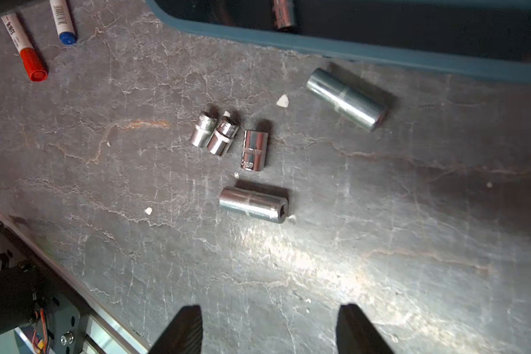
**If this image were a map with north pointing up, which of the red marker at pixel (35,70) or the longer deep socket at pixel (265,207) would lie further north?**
the red marker

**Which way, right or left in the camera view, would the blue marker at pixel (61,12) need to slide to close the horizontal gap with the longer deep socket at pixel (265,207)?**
right

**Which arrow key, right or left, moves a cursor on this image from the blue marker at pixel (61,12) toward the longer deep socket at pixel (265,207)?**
right

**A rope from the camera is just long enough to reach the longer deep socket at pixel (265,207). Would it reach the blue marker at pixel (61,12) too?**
no

